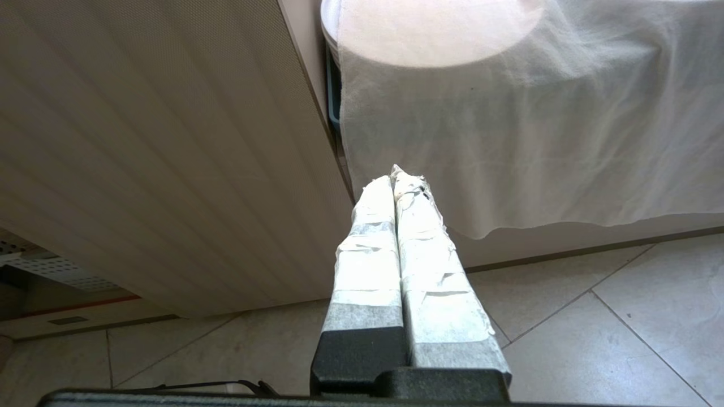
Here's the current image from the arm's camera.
Let me know the depth of pixel (483, 206). Use centimeters. No need to be exact. 48 cm.
Depth of pixel (687, 372) from the viewer (centimeters)? No need to be exact. 57 cm.
Find the distance between pixel (380, 77) and the camera. Use centimeters. No need to be exact. 35 cm.
Is pixel (475, 142) nearer the camera than pixel (271, 323) is? Yes.
Is distance camera to pixel (139, 192) smaller than 24 cm? No.
the depth at pixel (218, 118) (centimeters)? No need to be exact. 33 cm.
